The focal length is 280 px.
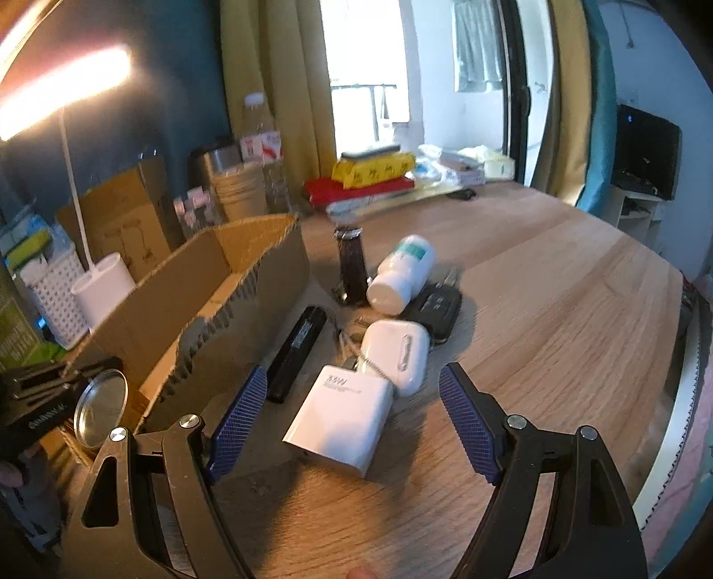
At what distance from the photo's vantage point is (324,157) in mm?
478

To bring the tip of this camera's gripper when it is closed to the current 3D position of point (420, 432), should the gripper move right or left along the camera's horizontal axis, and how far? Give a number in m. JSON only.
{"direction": "right", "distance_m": 0.040}

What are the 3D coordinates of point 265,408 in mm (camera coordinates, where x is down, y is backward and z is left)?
(82, -174, 61)

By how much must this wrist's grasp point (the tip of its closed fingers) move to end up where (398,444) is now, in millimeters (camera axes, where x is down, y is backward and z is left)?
(55, -16, -26)

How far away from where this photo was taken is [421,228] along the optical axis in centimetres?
36.2

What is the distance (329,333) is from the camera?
0.228m

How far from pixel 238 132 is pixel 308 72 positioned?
0.161 meters

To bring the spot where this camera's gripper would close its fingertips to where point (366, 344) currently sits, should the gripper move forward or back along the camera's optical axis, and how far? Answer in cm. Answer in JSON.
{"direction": "forward", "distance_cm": 5.3}

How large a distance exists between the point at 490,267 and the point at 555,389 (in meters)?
0.159

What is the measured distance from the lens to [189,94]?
0.294 metres

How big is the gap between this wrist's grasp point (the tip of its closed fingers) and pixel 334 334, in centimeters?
9.8

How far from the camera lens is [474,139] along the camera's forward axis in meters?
2.044

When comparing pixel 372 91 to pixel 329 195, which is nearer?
pixel 329 195

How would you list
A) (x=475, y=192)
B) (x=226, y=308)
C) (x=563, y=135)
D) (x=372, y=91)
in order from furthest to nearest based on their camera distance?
(x=372, y=91)
(x=563, y=135)
(x=475, y=192)
(x=226, y=308)

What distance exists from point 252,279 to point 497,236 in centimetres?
30.4

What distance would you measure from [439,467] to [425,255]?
175 millimetres

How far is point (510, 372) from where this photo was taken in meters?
0.171

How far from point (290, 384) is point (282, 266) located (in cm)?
9.7

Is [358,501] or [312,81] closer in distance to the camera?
[358,501]

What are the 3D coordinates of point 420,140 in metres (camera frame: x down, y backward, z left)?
(-1.293, -2.048, -0.581)

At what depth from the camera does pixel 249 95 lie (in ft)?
1.093

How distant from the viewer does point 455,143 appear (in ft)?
7.014

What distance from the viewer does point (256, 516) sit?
0.111 m

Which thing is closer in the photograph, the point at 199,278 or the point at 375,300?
the point at 375,300

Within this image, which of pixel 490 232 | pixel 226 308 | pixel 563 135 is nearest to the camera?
pixel 226 308

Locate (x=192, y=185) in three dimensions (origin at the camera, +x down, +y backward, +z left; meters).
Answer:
(-0.175, -0.376, 0.265)

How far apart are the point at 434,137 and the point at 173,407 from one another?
2.537 metres
